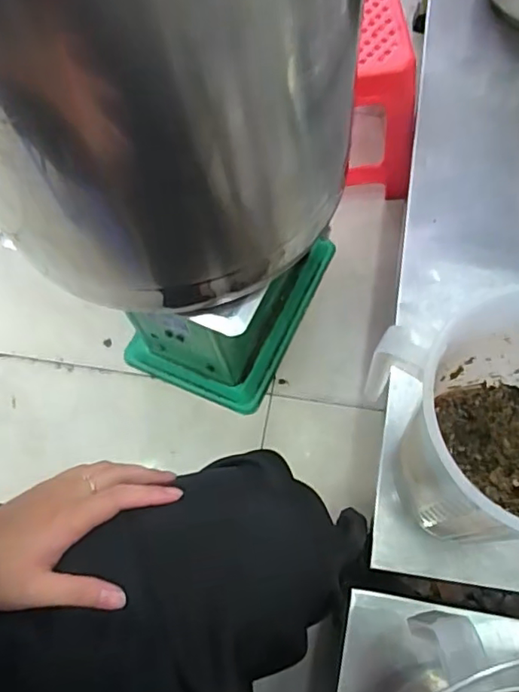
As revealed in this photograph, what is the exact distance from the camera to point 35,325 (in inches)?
38.39

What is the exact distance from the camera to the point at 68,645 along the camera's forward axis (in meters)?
0.365

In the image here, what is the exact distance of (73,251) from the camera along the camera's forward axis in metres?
0.481

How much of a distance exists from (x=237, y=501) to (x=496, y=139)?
2.496ft

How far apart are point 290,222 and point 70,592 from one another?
0.348m

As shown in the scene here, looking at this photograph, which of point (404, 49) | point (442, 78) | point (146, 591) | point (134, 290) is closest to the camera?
point (146, 591)

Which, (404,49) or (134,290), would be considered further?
(404,49)

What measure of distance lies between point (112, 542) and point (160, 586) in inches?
1.75

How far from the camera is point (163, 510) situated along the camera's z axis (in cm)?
40.7

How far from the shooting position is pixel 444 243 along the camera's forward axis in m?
0.791

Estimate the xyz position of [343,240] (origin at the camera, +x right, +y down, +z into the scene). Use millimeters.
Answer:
(158, -193, 1052)

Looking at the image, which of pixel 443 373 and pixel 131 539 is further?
pixel 443 373

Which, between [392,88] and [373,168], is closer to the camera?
[392,88]

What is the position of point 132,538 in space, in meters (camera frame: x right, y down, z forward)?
(-0.087, 0.135, 0.398)

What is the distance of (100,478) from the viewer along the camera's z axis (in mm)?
419

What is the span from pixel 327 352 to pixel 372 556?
36.6 centimetres

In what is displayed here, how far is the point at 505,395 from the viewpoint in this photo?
57.9 centimetres

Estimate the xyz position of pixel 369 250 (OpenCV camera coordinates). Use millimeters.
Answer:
(205, -173, 1040)

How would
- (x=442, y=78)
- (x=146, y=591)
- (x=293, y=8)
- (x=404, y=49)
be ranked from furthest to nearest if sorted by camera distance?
(x=442, y=78) > (x=404, y=49) > (x=146, y=591) > (x=293, y=8)

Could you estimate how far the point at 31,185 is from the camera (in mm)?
405

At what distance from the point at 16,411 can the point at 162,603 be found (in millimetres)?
673

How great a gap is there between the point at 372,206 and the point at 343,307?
0.219 meters

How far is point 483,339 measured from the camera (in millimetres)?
509
